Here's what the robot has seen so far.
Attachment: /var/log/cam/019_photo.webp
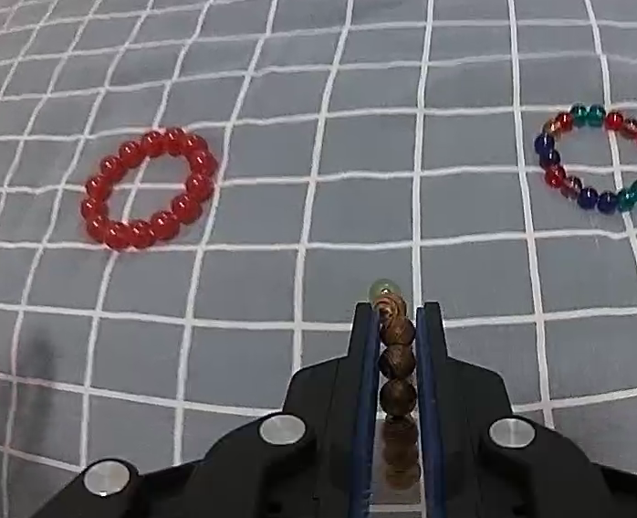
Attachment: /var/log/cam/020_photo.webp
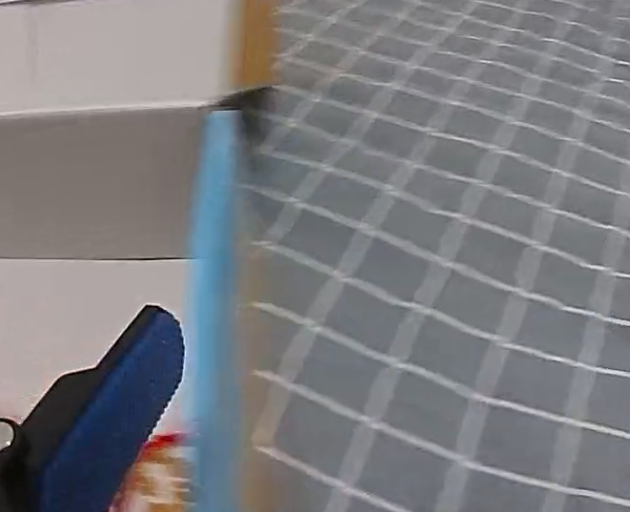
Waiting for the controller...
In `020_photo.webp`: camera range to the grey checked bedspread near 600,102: 433 millimetres.
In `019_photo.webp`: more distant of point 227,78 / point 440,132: Point 227,78.
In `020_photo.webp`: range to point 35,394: 306 millimetres.
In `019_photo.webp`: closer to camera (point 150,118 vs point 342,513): Point 342,513.
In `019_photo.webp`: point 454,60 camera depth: 283 millimetres.
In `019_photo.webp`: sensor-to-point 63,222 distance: 285 millimetres.
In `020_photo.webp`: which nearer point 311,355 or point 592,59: Point 311,355.
